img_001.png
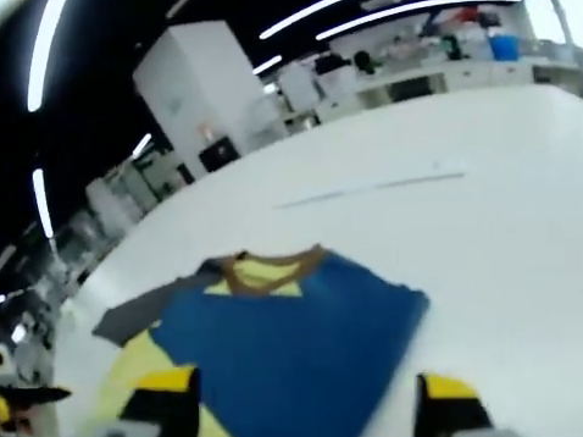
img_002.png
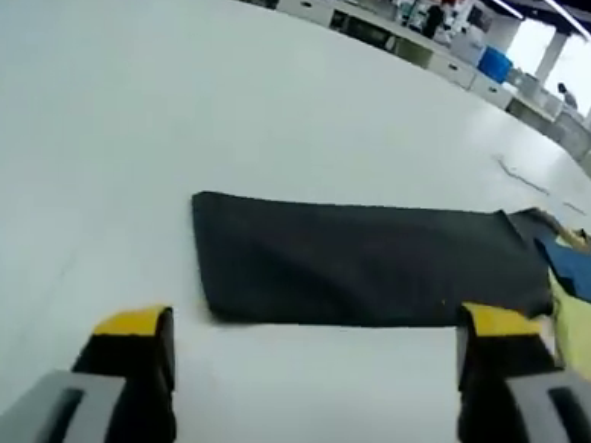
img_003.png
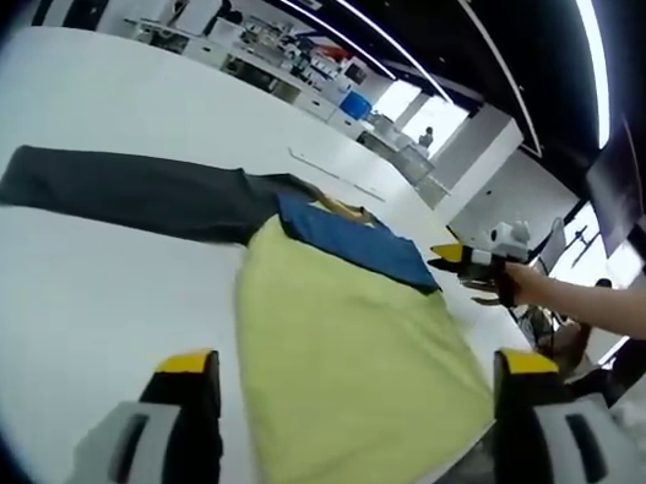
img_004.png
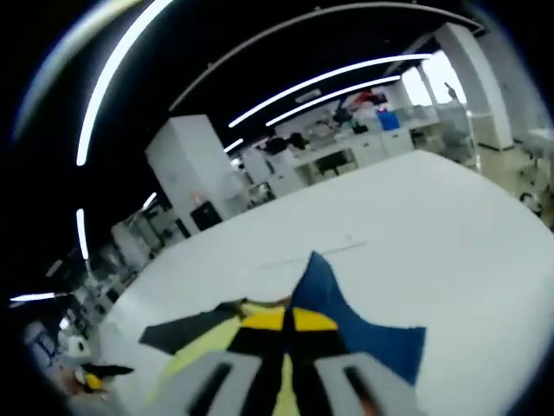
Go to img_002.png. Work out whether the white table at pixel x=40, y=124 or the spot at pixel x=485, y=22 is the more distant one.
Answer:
The spot at pixel x=485, y=22
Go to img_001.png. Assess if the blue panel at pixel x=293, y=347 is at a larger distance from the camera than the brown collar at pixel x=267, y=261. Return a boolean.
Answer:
False
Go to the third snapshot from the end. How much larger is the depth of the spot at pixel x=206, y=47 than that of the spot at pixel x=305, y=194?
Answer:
173 millimeters
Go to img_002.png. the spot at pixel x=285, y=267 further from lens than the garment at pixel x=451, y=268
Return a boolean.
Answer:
False
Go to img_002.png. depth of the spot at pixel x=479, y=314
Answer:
96 millimeters
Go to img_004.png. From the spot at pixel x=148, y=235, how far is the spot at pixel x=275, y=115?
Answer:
6029 millimeters
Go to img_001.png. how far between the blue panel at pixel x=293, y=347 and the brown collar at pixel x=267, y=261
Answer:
125 millimeters
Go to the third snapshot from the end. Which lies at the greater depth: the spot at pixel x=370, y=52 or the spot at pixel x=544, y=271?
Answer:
The spot at pixel x=370, y=52
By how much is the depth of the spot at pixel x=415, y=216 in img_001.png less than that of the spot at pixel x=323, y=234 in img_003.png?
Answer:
112 millimeters
